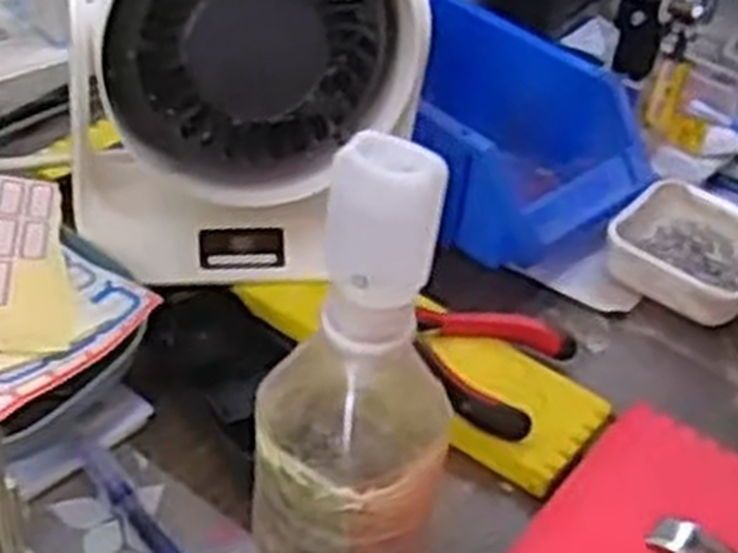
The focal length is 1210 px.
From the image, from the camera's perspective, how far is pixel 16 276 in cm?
56.3

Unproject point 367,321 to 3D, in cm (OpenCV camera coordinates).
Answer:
(-0.1, 1.5, 40.2)

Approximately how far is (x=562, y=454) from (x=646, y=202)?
196mm

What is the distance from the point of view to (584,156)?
70.6cm

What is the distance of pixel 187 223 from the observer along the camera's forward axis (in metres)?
0.615

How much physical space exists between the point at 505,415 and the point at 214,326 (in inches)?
5.79

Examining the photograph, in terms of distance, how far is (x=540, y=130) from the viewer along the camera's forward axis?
73.7cm

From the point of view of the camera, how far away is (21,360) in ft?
1.699

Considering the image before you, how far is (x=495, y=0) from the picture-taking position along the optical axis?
0.742 metres

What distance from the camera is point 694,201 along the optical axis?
69.9 cm

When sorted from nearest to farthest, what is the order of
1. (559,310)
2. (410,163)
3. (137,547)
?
(410,163), (137,547), (559,310)

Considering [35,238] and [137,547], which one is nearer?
[137,547]

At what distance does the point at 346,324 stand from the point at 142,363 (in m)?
0.197

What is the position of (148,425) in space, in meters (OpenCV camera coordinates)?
(-0.103, 0.070, 0.557)

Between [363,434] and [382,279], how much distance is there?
0.204ft

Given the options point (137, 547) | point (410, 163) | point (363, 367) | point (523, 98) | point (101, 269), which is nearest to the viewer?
point (410, 163)

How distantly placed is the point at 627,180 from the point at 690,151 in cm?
7.4

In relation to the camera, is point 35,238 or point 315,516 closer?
point 315,516

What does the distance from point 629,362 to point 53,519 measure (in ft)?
0.982

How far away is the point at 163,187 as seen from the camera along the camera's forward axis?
2.007 ft

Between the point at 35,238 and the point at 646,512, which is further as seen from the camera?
the point at 35,238

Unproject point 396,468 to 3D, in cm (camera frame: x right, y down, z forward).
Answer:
(0.9, 6.7, 42.4)

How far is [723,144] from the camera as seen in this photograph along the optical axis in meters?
0.748
